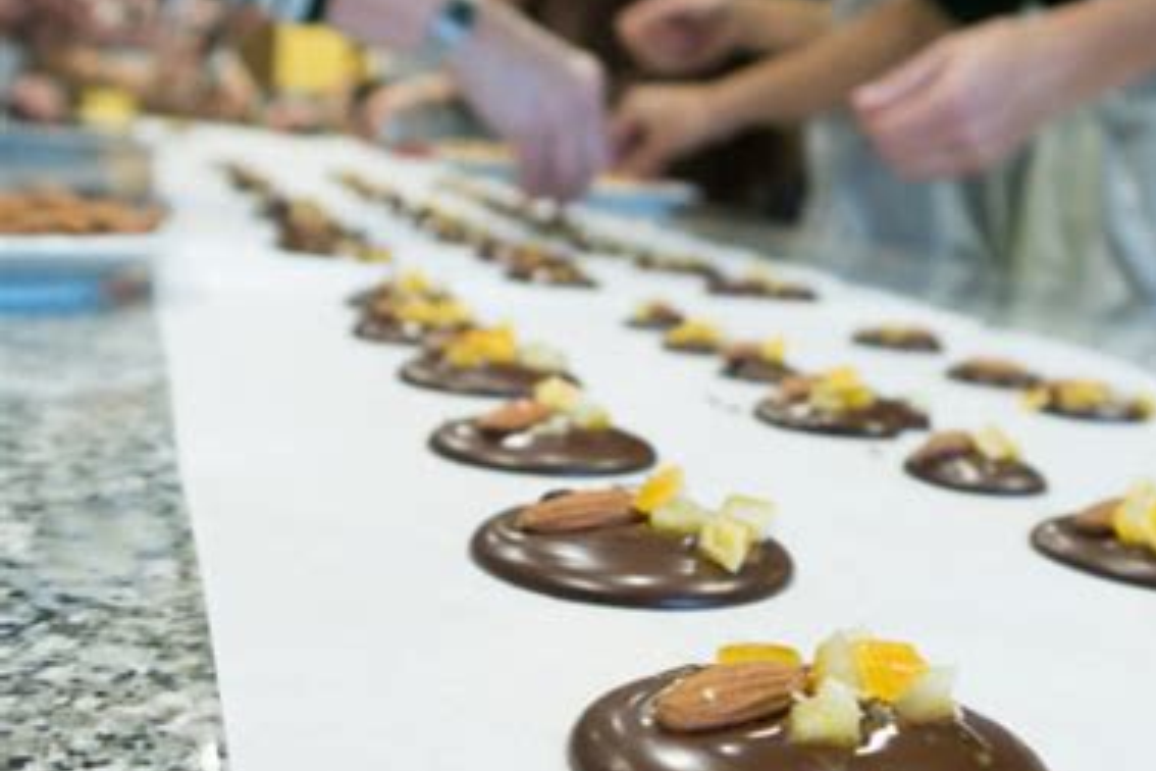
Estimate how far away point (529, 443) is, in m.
0.309
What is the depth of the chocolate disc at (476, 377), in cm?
37.4
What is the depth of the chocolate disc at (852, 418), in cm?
37.0
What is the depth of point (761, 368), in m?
0.427
